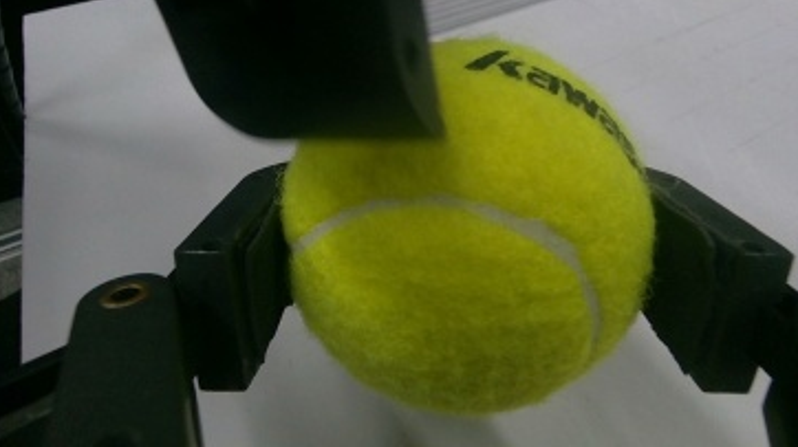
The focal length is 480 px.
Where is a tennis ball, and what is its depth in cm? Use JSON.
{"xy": [468, 236], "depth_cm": 5.2}
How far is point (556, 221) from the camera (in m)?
0.053
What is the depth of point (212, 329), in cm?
6.3
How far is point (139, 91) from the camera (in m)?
0.256
